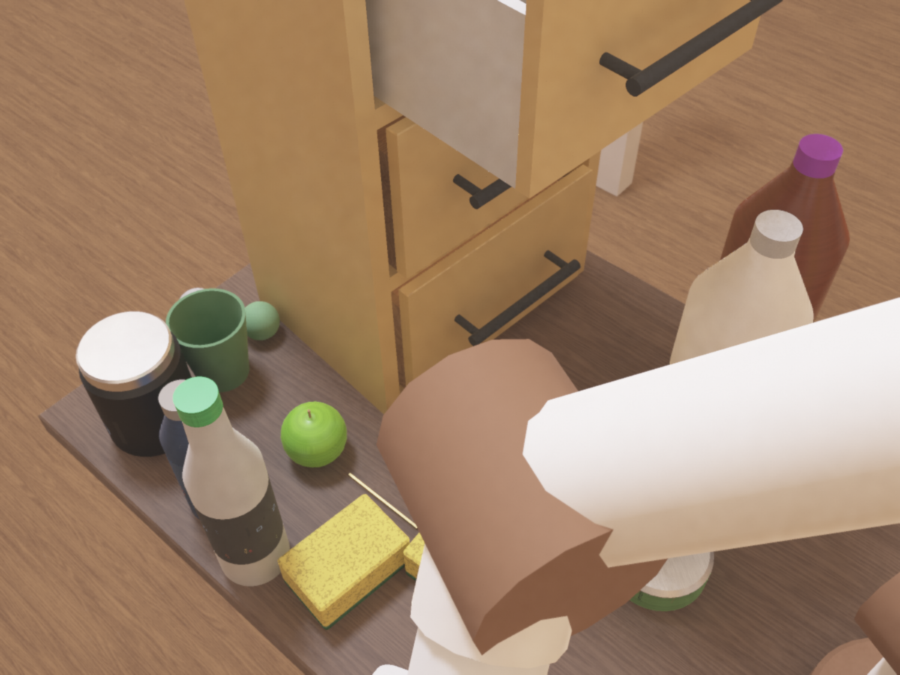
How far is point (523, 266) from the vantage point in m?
0.876

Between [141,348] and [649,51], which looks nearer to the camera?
[649,51]

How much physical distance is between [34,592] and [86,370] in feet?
3.407

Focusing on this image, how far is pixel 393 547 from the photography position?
0.751m

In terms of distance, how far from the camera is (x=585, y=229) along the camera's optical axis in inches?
37.46

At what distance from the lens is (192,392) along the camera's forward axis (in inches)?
24.25

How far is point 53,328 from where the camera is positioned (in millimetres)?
2020

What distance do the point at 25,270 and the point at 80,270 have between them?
0.427 feet

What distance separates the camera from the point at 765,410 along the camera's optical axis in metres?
0.340

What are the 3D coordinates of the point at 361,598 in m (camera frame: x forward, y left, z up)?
(0.758, 0.074, -0.216)

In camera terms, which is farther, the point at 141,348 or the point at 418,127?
the point at 141,348

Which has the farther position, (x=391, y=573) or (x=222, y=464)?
(x=391, y=573)

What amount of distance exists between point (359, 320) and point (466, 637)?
0.415 meters

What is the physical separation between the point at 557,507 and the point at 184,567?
4.612ft

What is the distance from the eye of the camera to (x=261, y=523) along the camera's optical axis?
0.711 meters

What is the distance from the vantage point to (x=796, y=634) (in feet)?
2.432

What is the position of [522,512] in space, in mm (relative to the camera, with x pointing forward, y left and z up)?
(394, -31, -75)
